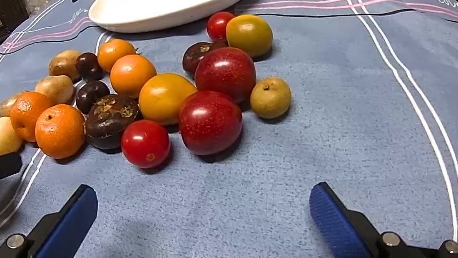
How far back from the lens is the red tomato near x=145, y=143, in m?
0.146 m

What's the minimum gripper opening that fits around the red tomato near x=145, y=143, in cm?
3.2 cm

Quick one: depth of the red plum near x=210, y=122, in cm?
13.8 cm

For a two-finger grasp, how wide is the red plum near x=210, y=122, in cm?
3.6 cm

